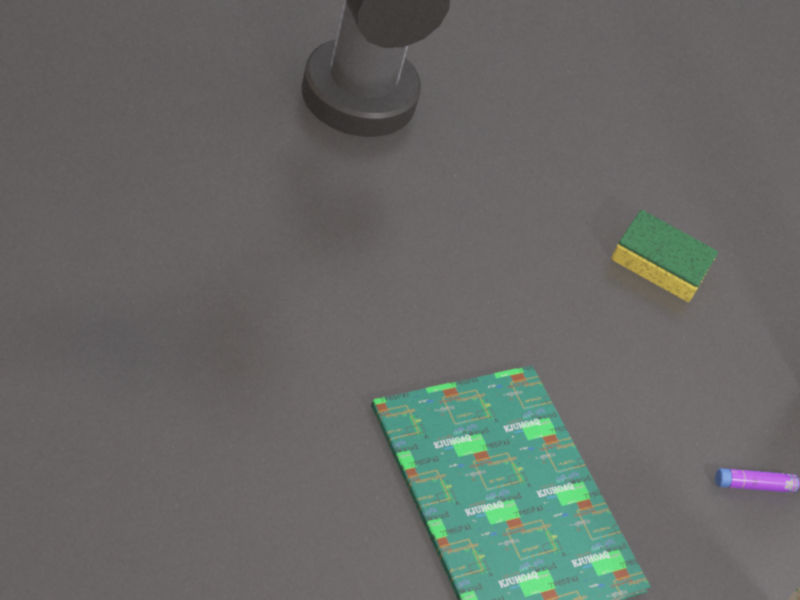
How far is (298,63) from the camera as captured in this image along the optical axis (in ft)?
5.081

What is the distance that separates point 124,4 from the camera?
155.2 centimetres

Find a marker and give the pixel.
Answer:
(757, 480)

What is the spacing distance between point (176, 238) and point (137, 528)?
32.1cm

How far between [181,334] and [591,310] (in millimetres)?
412

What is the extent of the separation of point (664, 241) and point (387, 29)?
358 mm

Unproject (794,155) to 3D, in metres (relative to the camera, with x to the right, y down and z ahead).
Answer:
(0.458, -0.168, 1.624)

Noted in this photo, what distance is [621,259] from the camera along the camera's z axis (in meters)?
1.446

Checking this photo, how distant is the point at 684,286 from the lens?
1425mm

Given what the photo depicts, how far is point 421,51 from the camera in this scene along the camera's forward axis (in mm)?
1605

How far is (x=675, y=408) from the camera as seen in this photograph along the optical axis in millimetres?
1345

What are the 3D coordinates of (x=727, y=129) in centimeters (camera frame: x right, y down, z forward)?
(38.1, -19.9, 162.9)

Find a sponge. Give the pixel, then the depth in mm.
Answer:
(664, 255), 1432 mm

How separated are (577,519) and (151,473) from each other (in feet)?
1.220

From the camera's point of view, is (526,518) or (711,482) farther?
(711,482)

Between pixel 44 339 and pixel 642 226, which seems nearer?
pixel 44 339

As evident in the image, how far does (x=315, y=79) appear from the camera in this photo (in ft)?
4.873

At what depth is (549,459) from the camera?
126.5cm

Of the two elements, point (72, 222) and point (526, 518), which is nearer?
point (526, 518)
